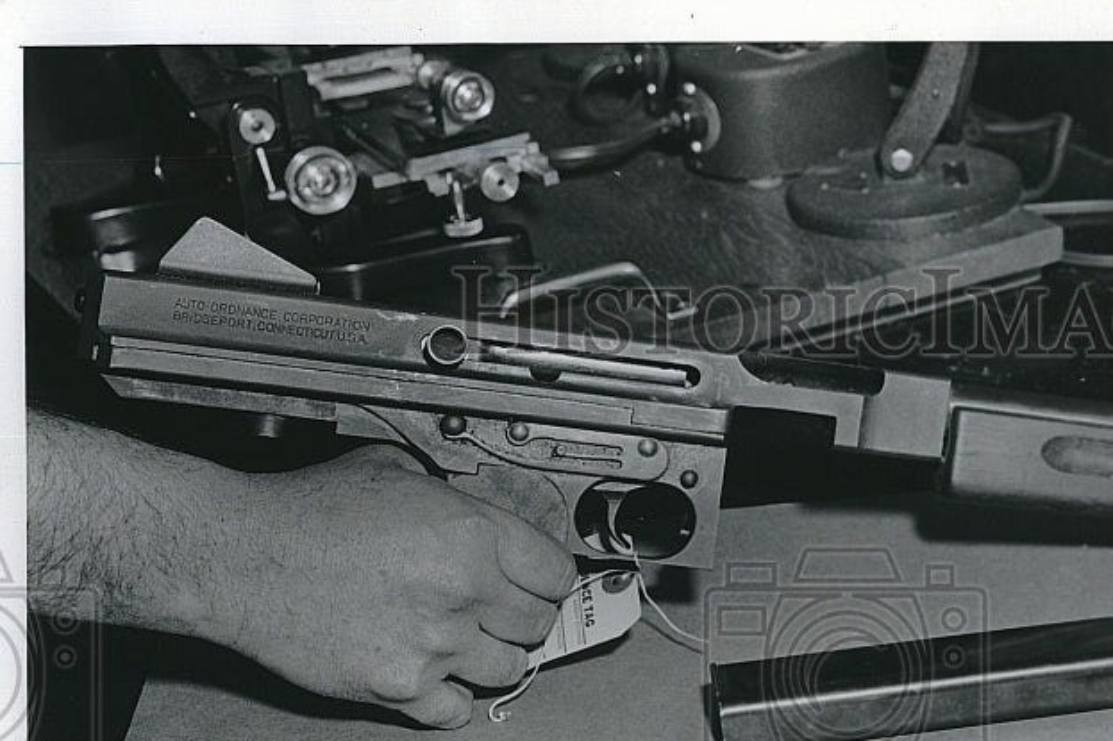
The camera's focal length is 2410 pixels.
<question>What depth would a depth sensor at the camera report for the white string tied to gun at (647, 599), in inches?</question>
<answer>Maybe 36 in.</answer>
